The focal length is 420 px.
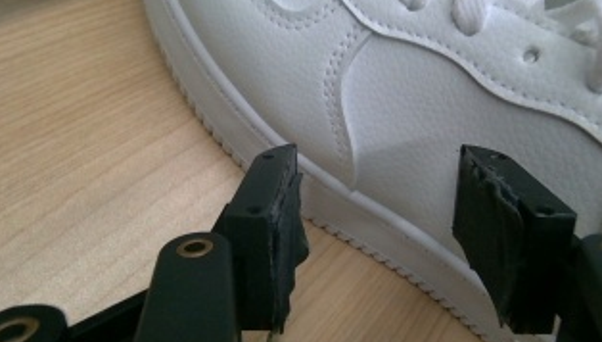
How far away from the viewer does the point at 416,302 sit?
0.492 feet

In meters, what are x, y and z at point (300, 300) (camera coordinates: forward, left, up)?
(0.141, 0.000, -0.044)

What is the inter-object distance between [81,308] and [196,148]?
0.06 meters

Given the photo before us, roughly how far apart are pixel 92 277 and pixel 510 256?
116mm

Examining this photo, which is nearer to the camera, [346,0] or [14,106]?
[346,0]

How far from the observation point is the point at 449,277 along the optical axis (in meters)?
0.12

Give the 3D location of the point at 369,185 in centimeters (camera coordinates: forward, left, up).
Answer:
(11.1, -1.8, -0.4)

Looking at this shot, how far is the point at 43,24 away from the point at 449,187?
15.3 cm

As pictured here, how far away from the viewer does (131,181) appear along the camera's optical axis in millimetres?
143

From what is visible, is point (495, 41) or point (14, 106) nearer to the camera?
point (495, 41)

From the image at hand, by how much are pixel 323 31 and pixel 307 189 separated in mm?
49

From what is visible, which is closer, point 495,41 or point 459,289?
point 495,41

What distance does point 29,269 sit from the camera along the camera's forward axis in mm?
126

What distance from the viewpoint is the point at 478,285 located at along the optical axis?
0.11 meters

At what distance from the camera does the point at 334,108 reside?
4.02 inches

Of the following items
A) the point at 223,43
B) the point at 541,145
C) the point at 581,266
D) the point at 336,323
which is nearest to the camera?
the point at 581,266

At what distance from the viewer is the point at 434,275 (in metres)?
0.13

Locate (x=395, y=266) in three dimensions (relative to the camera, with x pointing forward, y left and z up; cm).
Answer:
(14.8, -3.4, -3.4)

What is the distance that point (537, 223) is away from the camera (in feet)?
0.22

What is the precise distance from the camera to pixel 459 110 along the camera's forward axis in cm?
8.8

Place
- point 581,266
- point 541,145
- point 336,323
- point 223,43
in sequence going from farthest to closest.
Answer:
point 336,323 → point 223,43 → point 541,145 → point 581,266

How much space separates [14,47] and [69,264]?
0.262 ft
